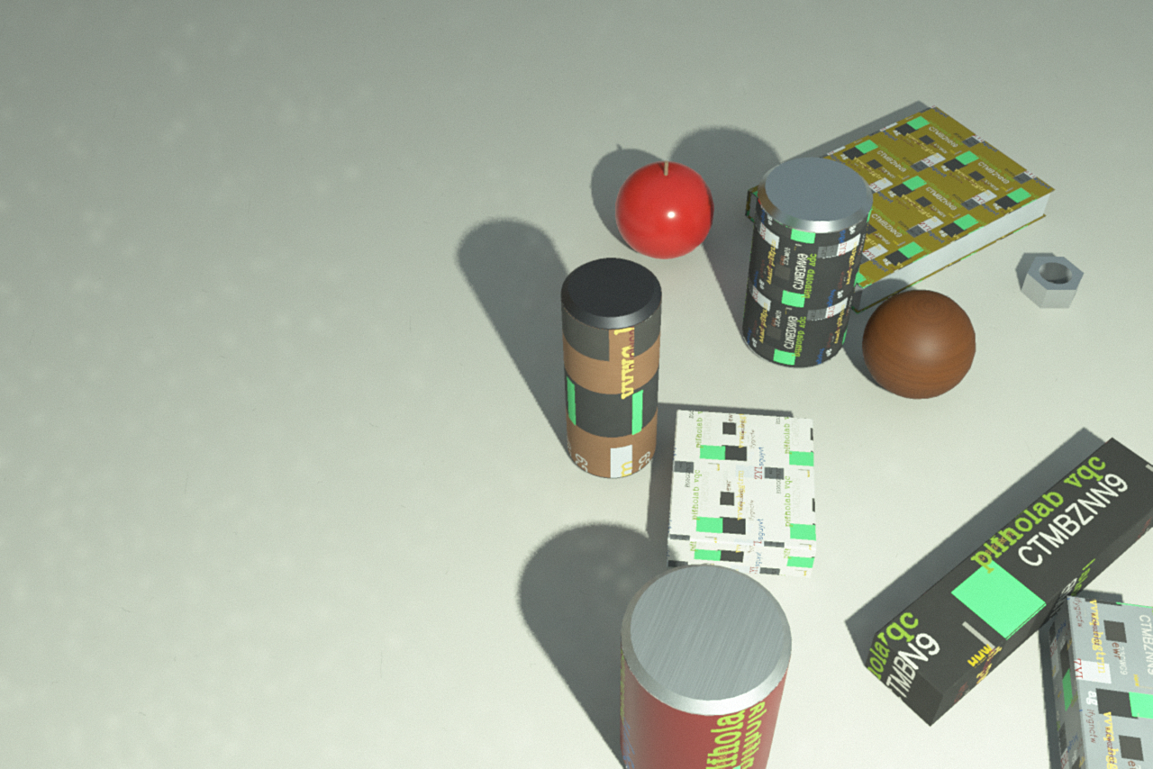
Question: what is distance of the book near (931, 200) to the camera
(A) 845 millimetres
(B) 399 millimetres
(C) 1790 millimetres
Answer: (A) 845 millimetres

Question: Is it the box near (1014, 583) or the nut near (1054, 274) that's closer to the camera?
(A) the nut
(B) the box
Answer: (B) the box

Question: Who's closer to the camera, the surface at (1024, 575) or the surface at (748, 211)?
(A) the surface at (1024, 575)
(B) the surface at (748, 211)
Answer: (A) the surface at (1024, 575)

Question: What's the as-the-crow-flies distance from the nut near (1054, 274) to the box near (1014, 583)?
(A) 525 millimetres
(B) 276 millimetres
(C) 145 millimetres
Answer: (B) 276 millimetres

